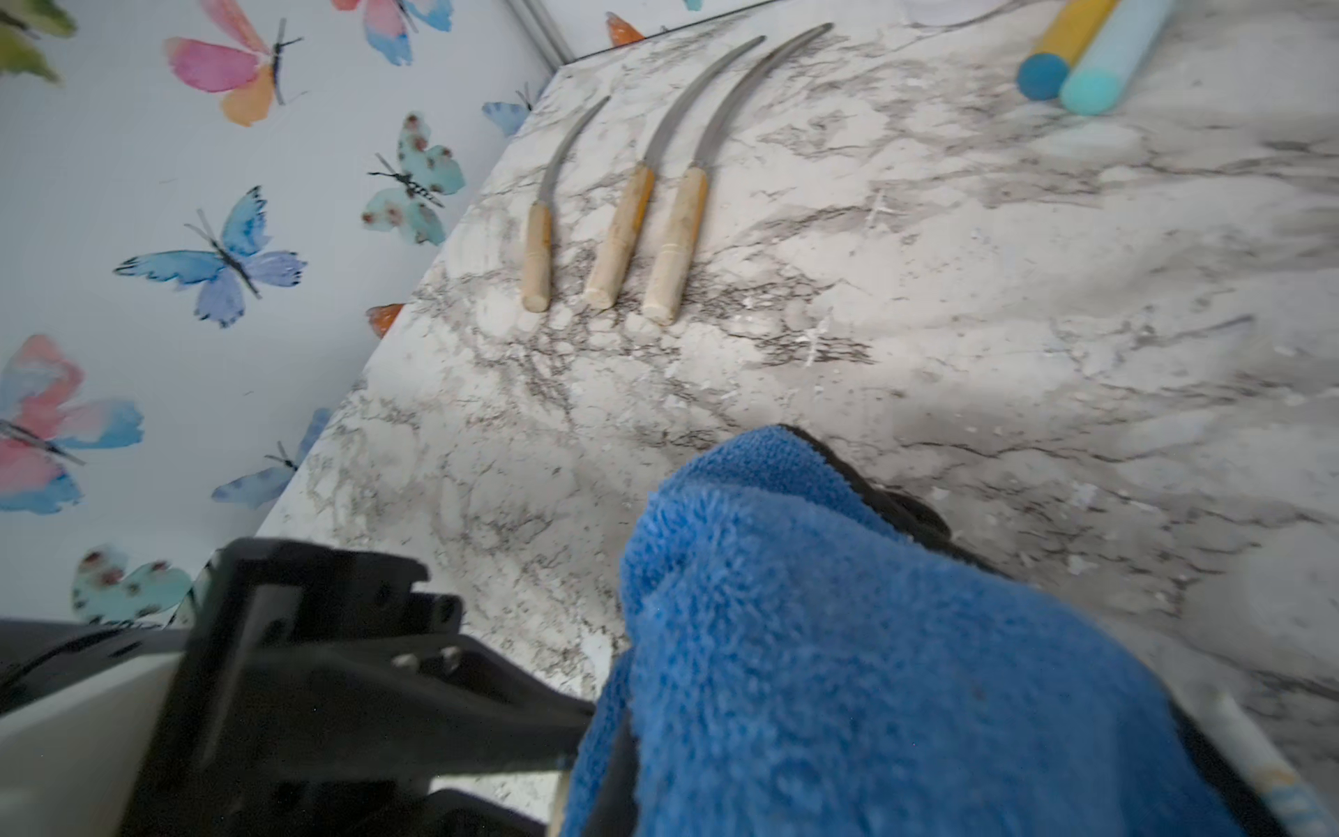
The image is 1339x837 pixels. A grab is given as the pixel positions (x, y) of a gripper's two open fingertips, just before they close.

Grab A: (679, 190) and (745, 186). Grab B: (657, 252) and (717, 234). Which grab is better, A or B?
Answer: B

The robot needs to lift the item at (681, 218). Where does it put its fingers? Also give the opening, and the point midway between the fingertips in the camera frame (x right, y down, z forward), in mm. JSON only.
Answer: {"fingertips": [[656, 243], [723, 239]], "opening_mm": 61, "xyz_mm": [11, -121, 347]}

